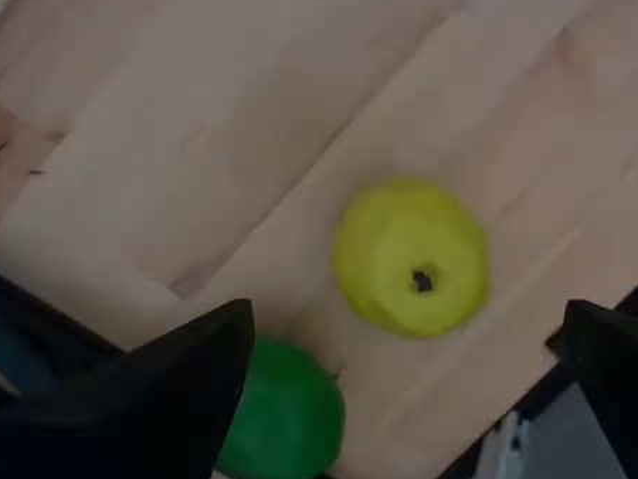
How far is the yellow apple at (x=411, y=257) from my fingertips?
8.1 cm
